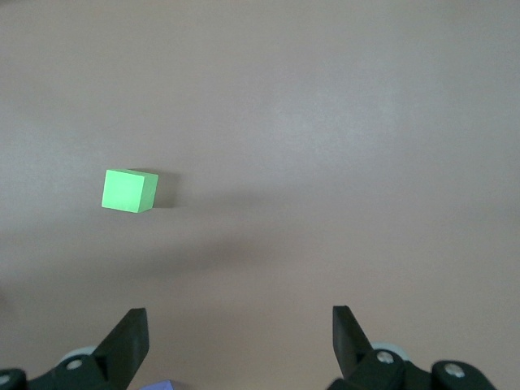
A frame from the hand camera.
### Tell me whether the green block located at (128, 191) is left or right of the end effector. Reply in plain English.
Aligning the TCP with the green block located at (128, 191) requires a shift to the left.

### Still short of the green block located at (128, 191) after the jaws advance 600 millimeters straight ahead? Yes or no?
no

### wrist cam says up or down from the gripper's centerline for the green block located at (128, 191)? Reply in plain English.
From the wrist cam's viewpoint, getting the tool on the green block located at (128, 191) means going up.

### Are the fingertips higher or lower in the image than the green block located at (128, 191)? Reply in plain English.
The fingertips are lower in the image.

